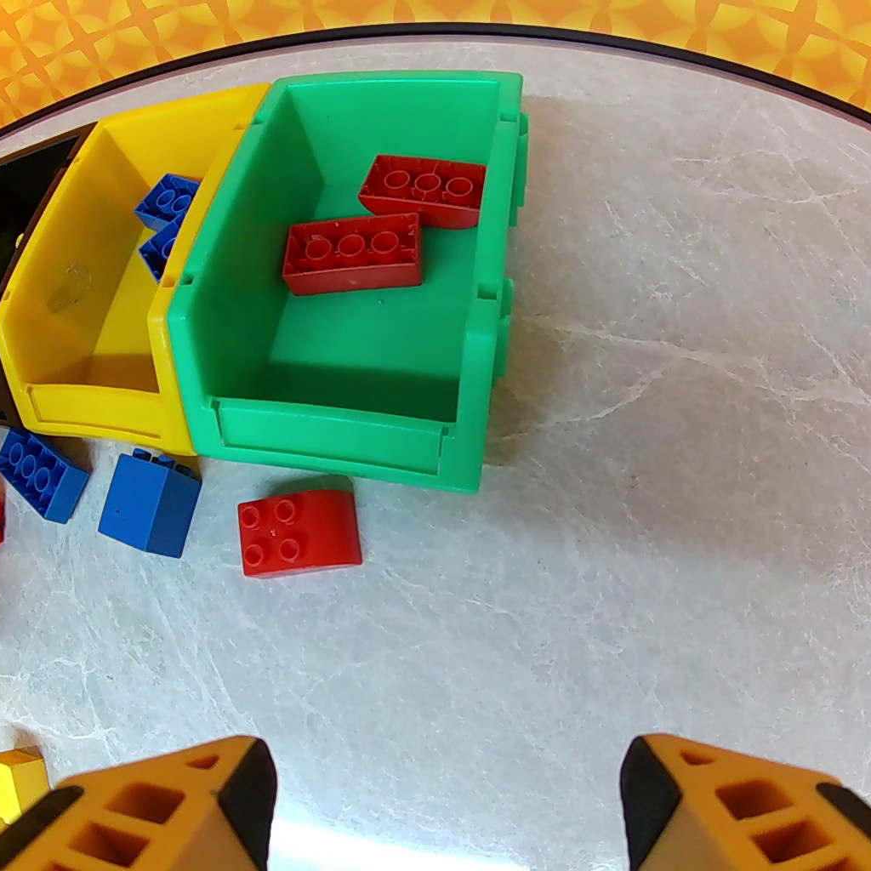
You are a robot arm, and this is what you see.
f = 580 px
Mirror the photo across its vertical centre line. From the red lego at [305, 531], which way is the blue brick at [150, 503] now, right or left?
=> Right.
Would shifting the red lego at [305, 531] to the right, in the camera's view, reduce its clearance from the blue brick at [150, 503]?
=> No.
